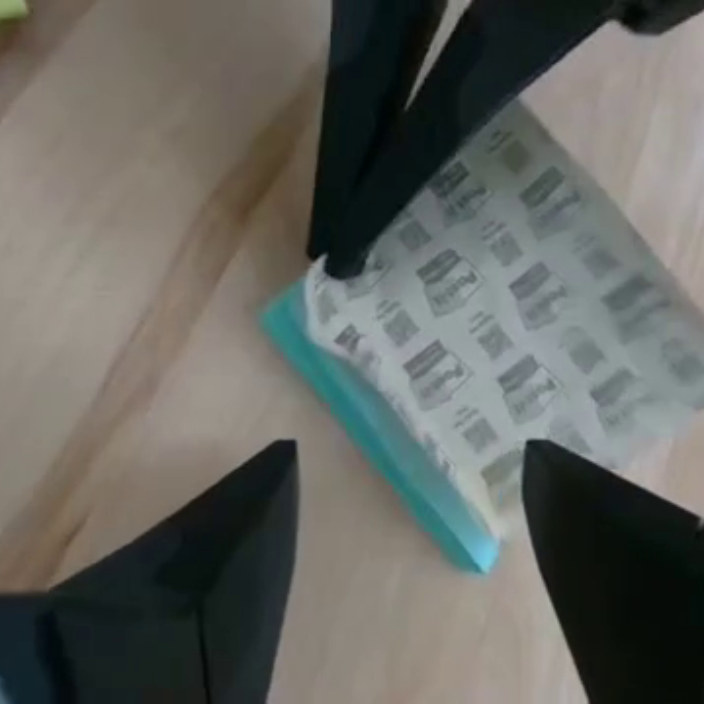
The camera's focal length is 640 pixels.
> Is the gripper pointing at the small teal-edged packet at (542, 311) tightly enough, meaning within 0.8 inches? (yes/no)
no
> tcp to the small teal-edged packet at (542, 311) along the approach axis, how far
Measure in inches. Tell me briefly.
Estimated 1.5 inches.
